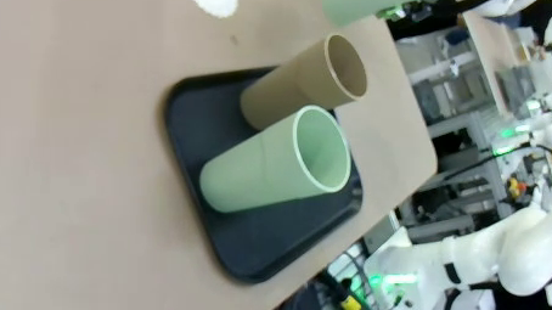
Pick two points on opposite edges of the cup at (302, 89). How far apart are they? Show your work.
Actual size ≈ 16.9 cm
Edge pixels: (247, 121), (359, 58)
Apparent size = √((359 - 247)² + (121 - 58)²) = 129 px
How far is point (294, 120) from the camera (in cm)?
40.5
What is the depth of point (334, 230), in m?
0.663
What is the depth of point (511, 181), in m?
2.217
